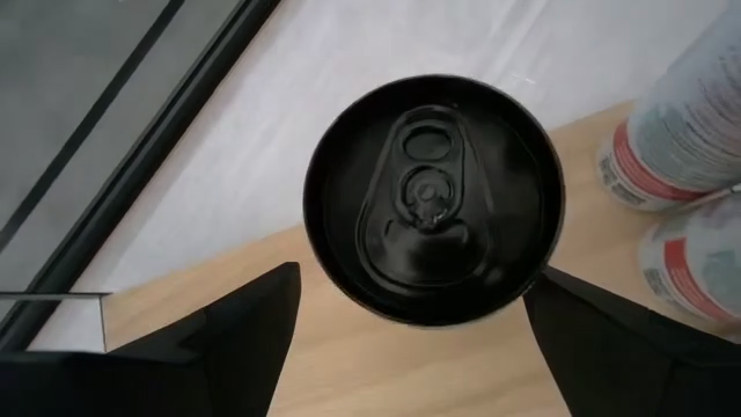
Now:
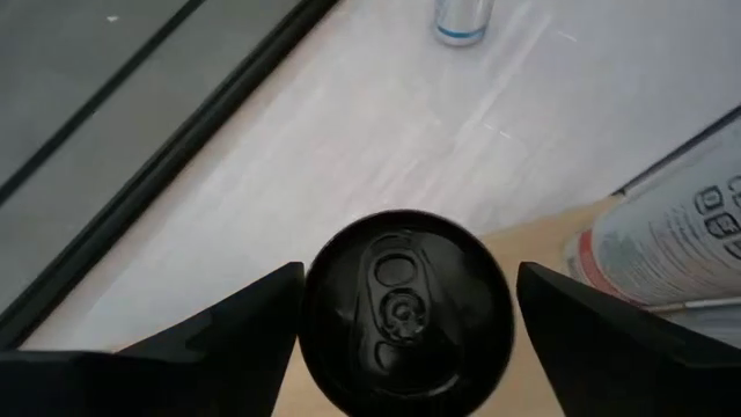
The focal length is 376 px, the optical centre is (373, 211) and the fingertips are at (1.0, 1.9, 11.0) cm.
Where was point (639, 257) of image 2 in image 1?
[686, 127]
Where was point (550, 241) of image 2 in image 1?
[582, 149]
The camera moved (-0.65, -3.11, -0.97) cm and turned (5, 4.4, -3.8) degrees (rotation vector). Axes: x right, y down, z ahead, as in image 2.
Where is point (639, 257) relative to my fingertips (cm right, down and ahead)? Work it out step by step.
Match in image 1: (686, 127)
Lens distortion: small
Corrected for the turn = (686, 127) rotated by (-5, -4.4, 3.8) degrees = (640, 183)
Shift in y = 183 - 257 = -74 px
Pixels from centre = 183 - 211 = -28 px
Depth = (focal length × move down - pixels from centre × move ahead) / shift = (376 × (-3.11) - (-28) × (-0.97)) / (-74) = (-1169.36 - 27.16) / (-74) = -1196.52 / (-74) = 16.2 cm
Right of the camera = (x - centre x) × depth / focal length = (639 - 373) × 16.2 / 376 = 11.5 cm
Down from the camera = (y - centre y) × depth / focal length = (257 - 211) × 16.2 / 376 = 2.0 cm
From the fingertips = (right, down, depth) - fingertips = (11.5, 2.0, 16.2) - (1.0, 1.9, 11.0) = (10.5, 0.1, 5.2) cm
Between the fingers? no
